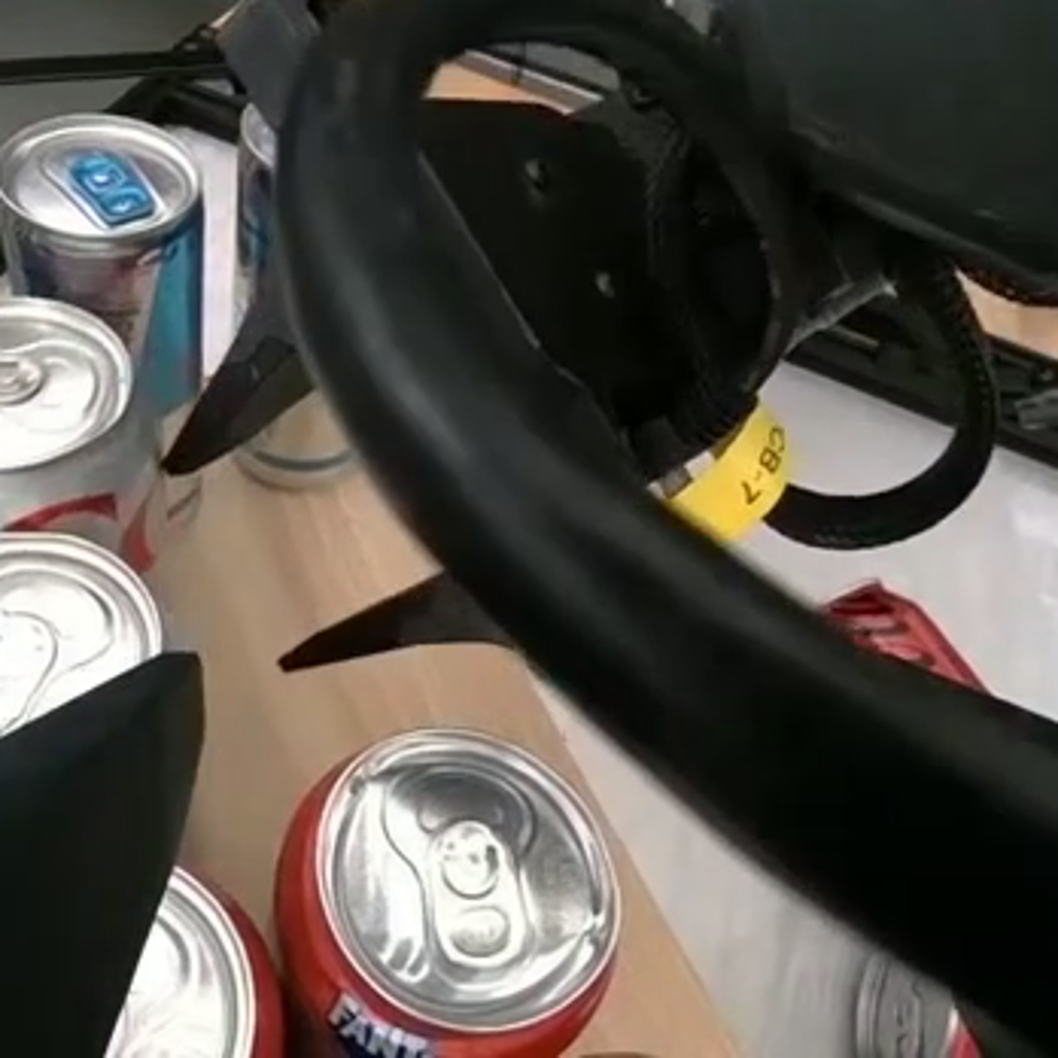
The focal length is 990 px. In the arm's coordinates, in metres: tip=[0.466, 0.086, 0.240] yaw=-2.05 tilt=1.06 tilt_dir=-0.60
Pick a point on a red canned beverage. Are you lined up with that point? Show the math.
Red canned beverage: pixel (448, 886)
Going straight down, the gripper lands at: (400, 913)
Offset right in the image ≈ 0.008 m
Offset up in the image ≈ 0.004 m
Image right, in the arm's axes = (cos(yaw), sin(yaw)) = (cos(-2.05), sin(-2.05)) = (-0.461, -0.887)
Image up, in the arm's axes = (-sin(yaw), cos(yaw)) = (0.887, -0.461)
Move = offset right × image right + offset up × image up = 0.008 × (-0.461, -0.887) + 0.004 × (0.887, -0.461) = (0.000, -0.009) m
Goal = tip + move = (0.466, 0.086) + (0.000, -0.009) = (0.466, 0.077) m
Length of the move = √(0.000² + (-0.009)²) = 0.009 m
Lined up (within 0.02 m)? 0.009 < 0.02, so yes
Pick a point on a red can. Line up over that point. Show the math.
Red can: pixel (205, 1001)
Going straight down, the gripper lands at: (400, 913)
Offset right in the image ≈ -0.030 m
Offset up in the image ≈ -0.016 m
Image right, in the arm's axes = (cos(yaw), sin(yaw)) = (cos(-2.05), sin(-2.05)) = (-0.461, -0.887)
Image up, in the arm's axes = (-sin(yaw), cos(yaw)) = (0.887, -0.461)
Move = offset right × image right + offset up × image up = -0.030 × (-0.461, -0.887) + (-0.016) × (0.887, -0.461) = (0.000, 0.034) m
Goal = tip + move = (0.466, 0.086) + (0.000, 0.034) = (0.466, 0.120) m
Length of the move = √(0.000² + 0.034²) = 0.034 m
Lined up already (within 0.02 m)? 0.034 ≥ 0.02, so no
